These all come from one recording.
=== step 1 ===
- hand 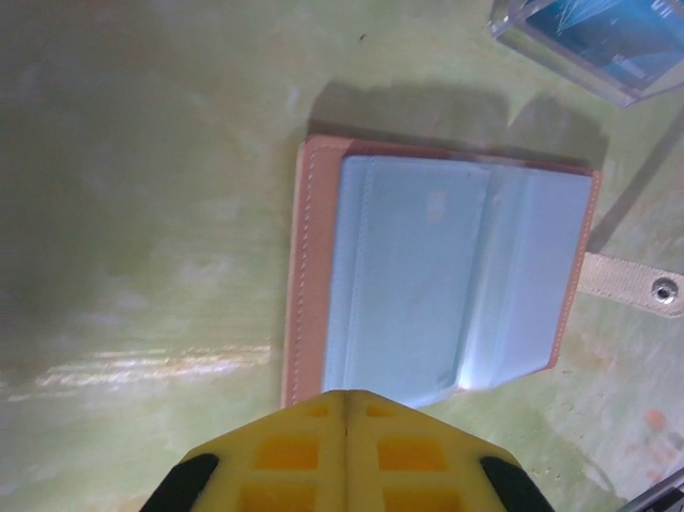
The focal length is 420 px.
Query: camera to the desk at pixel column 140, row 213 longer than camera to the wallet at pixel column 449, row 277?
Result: No
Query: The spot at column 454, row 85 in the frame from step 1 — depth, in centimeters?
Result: About 14.6 cm
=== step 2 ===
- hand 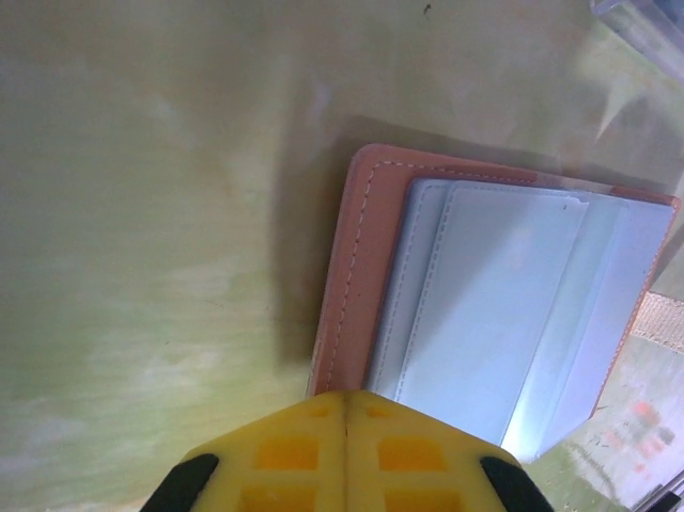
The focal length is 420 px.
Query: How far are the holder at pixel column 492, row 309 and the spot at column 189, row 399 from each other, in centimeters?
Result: About 7.6 cm
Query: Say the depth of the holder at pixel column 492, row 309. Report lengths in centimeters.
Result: About 11.0 cm
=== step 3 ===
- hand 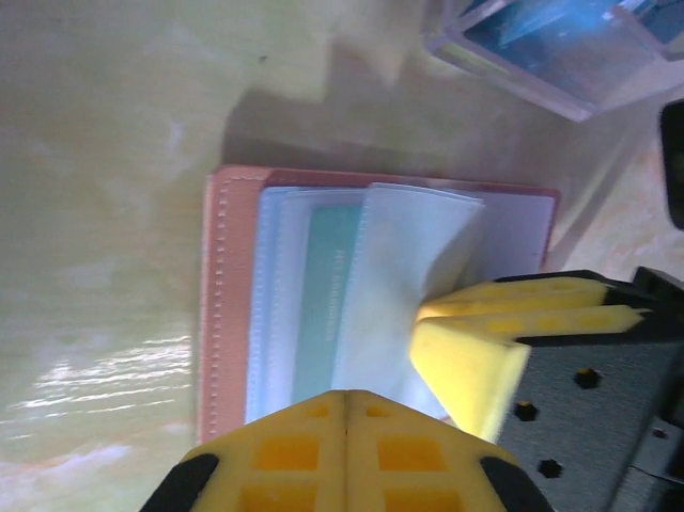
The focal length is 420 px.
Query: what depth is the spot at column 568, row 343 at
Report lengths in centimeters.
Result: About 10.5 cm
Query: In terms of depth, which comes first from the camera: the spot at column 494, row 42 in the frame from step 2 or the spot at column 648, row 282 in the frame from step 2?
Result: The spot at column 494, row 42 in the frame from step 2
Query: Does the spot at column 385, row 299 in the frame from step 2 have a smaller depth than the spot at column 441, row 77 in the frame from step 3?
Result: Yes
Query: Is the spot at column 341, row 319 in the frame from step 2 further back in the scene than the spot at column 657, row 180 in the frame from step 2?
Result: No
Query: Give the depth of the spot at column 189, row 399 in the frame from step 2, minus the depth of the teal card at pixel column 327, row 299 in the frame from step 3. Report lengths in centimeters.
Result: -4.6 cm
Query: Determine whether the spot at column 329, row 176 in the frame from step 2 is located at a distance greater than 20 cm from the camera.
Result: No
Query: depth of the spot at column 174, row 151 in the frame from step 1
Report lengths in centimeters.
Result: About 10.5 cm
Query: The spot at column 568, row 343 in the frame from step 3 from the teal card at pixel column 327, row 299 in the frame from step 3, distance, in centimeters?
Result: About 6.5 cm
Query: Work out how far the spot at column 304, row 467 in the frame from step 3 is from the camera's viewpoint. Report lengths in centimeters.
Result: About 7.2 cm
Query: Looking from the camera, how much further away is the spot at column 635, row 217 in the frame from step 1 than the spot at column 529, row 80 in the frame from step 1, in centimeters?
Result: About 7.8 cm
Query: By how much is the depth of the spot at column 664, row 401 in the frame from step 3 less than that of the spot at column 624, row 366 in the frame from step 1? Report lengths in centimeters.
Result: 18.7 cm
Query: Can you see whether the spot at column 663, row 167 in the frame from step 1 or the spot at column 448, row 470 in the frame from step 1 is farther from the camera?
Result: The spot at column 663, row 167 in the frame from step 1
